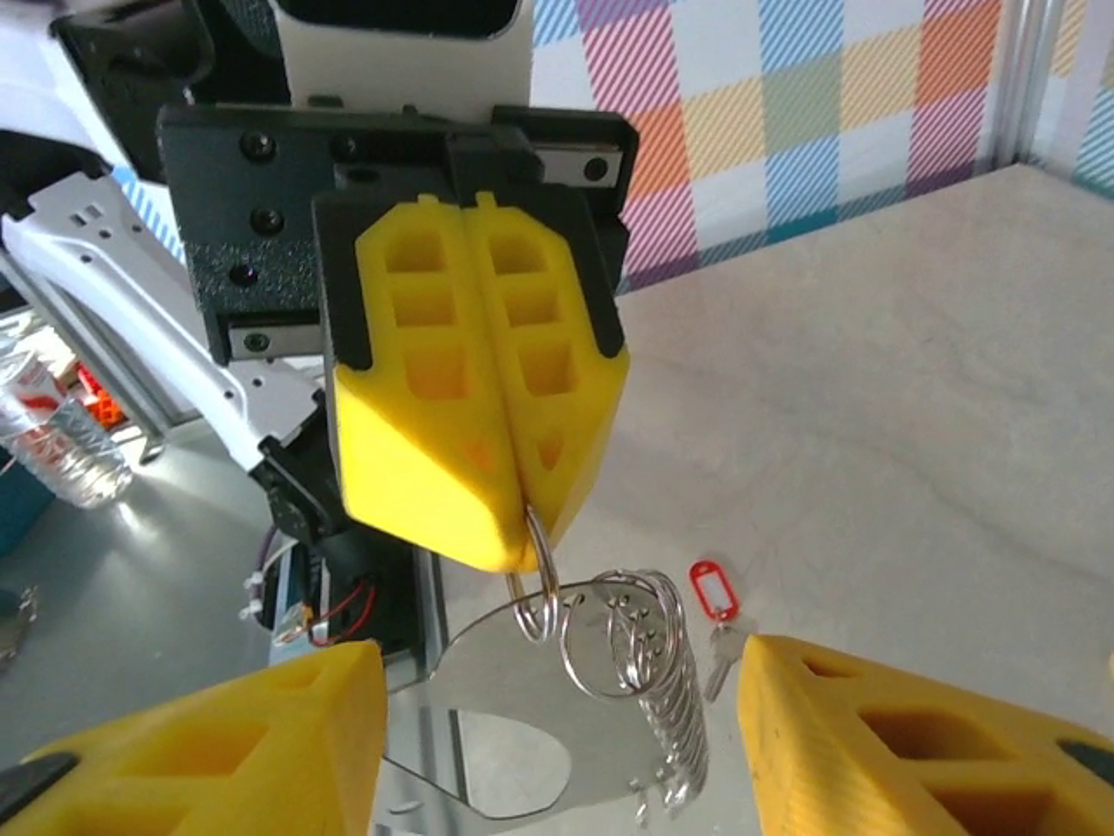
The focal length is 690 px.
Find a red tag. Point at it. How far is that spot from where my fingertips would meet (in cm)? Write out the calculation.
Where the fingertips would meet: at (559, 678), depth ≈ 9.3 cm
Red tag: at (718, 596), depth ≈ 44.8 cm
Forward = object depth - fingertip depth = 44.8 - 9.3 = 35.5 cm
Right of the fingertips ≈ 10.9 cm
Down from the fingertips ≈ 8.0 cm
Total distance = √(forward² + right² + down²) = √(35.5² + 10.9² + 8.0²) = 38.0 cm
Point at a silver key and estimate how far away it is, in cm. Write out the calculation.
Location: (728, 640)
Edge pixels: (708, 701), (732, 628)
Size in pixels = √((732 - 708)² + (701 - 628)²) = 77 px
True size ≈ 4.8 cm
Distance from the camera = focal length · true size / size in pixels = 690 · 4.8 / 77 = 43.0 cm
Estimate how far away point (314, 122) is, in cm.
12.9
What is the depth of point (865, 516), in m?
0.468
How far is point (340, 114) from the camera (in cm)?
13.4
